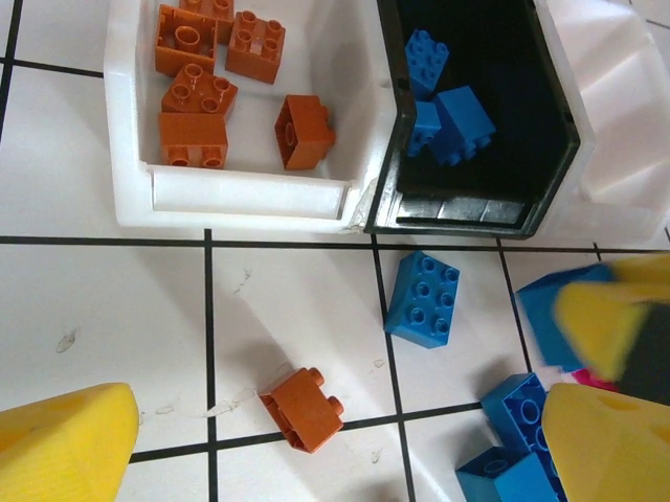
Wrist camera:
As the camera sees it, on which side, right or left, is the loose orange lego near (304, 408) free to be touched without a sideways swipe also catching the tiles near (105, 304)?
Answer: right
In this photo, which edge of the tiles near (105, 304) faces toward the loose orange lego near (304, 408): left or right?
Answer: right
